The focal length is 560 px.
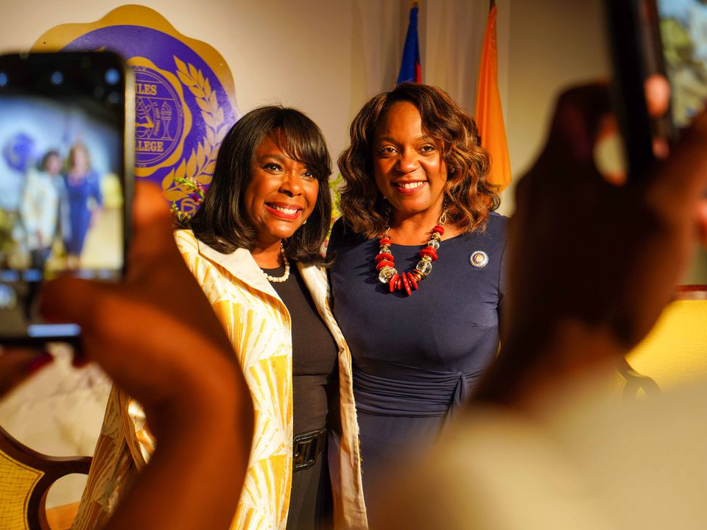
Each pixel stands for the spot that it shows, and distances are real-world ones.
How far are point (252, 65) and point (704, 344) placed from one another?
2.05 metres

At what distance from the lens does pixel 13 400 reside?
1.86 metres

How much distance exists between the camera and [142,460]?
0.80 metres

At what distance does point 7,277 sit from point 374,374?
93cm

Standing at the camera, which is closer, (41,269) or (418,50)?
(41,269)

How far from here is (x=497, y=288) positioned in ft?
3.75

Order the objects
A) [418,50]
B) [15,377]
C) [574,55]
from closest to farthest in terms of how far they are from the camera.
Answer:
[15,377], [574,55], [418,50]

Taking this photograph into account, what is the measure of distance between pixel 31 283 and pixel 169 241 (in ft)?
0.19

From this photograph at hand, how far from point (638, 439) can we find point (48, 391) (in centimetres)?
205

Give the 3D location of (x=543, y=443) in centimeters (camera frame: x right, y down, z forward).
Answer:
(7, 7, 21)

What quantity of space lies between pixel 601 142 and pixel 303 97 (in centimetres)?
252

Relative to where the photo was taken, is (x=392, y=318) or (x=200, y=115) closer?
(x=392, y=318)

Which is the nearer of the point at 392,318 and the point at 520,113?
the point at 392,318

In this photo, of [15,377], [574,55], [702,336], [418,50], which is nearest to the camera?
[15,377]

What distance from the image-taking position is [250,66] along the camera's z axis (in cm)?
243

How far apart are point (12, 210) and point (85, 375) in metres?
1.93

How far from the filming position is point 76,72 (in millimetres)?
254

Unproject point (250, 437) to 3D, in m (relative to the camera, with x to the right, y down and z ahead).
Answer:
(-0.04, 0.06, 0.20)

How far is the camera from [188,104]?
228 cm

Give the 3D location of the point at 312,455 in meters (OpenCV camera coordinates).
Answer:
(-0.08, 0.37, 1.10)

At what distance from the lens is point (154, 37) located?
216cm

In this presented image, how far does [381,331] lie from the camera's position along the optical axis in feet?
3.56

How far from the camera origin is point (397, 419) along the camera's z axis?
3.59ft
